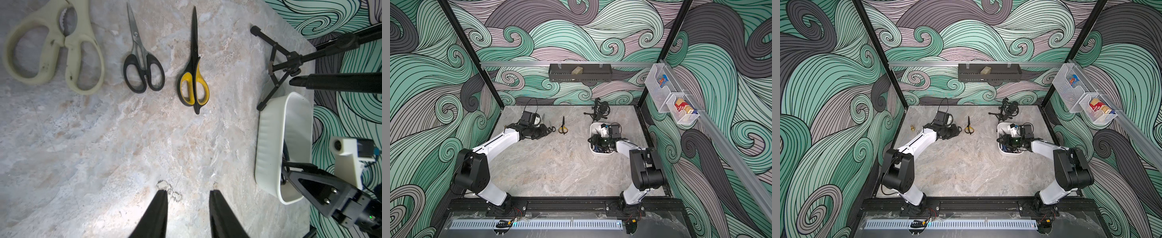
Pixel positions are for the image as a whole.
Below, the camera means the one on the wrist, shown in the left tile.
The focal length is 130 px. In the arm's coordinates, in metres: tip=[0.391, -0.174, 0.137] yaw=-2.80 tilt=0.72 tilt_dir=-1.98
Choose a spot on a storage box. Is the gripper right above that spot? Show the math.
Storage box: pixel (267, 144)
Spot straight below the gripper: (145, 159)
Gap right in the picture ~ 0.275 m
Gap up in the picture ~ 0.007 m
Picture right, in the arm's axes = (cos(yaw), sin(yaw)) = (cos(-2.80), sin(-2.80)) = (-0.942, -0.335)
Picture up, in the arm's axes = (-sin(yaw), cos(yaw)) = (0.335, -0.942)
Move = gap right * picture right + gap up * picture up = 0.275 * (-0.942, -0.335) + 0.007 * (0.335, -0.942) = (-0.257, -0.099) m
Target = tip + move = (0.391, -0.174) + (-0.257, -0.099) = (0.134, -0.273) m
Distance to move = sqrt((-0.257)**2 + (-0.099)**2) = 0.275 m
Lined up (within 0.02 m)? 0.275 >= 0.02, so no
